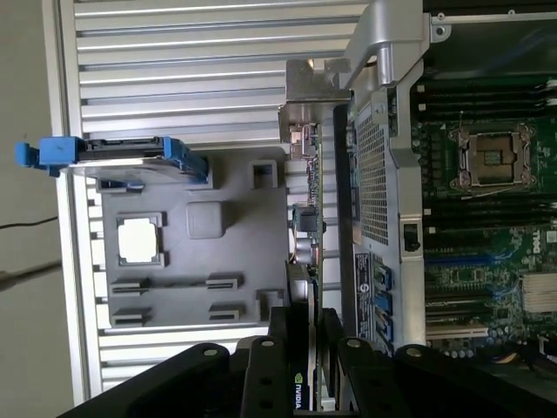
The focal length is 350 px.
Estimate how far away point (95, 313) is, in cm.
41.4
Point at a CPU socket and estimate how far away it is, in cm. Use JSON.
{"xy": [493, 156], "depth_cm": 38.8}
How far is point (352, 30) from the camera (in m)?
0.404
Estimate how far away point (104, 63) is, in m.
0.405
